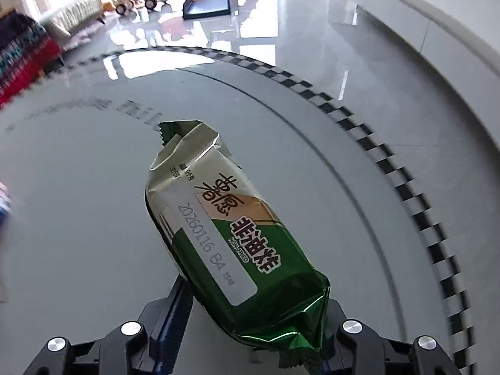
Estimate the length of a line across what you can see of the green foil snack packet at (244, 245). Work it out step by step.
Actual size: about 3.7 cm
Edges: (193, 285), (279, 220)
Size in pixels = sqrt((279 - 193)^2 + (285 - 220)^2) = 108 px
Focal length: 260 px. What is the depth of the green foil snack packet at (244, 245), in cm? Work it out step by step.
Depth = focal length * actual size / size in pixels = 260 * 3.7 / 108 = 8.9 cm
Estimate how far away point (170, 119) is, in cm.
19.7
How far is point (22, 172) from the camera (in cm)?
19.0
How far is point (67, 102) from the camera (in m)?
0.241
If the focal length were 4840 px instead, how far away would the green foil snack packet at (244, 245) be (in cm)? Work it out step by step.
Depth = focal length * actual size / size in pixels = 4840 * 3.7 / 108 = 165.8 cm
